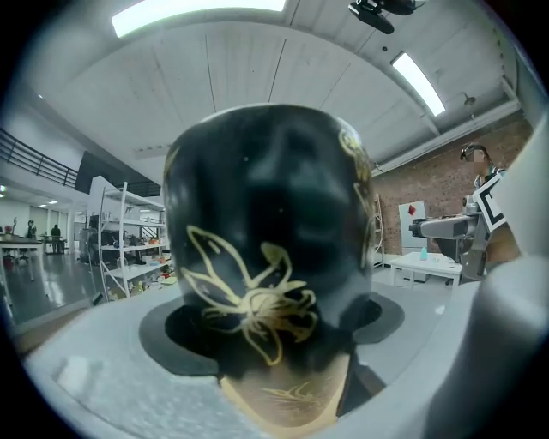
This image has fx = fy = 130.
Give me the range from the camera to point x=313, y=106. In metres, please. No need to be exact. 1.37 m
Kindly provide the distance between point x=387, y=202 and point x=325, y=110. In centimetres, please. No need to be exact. 272 cm
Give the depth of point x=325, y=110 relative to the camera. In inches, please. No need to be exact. 56 in
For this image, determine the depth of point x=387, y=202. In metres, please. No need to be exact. 2.67 m
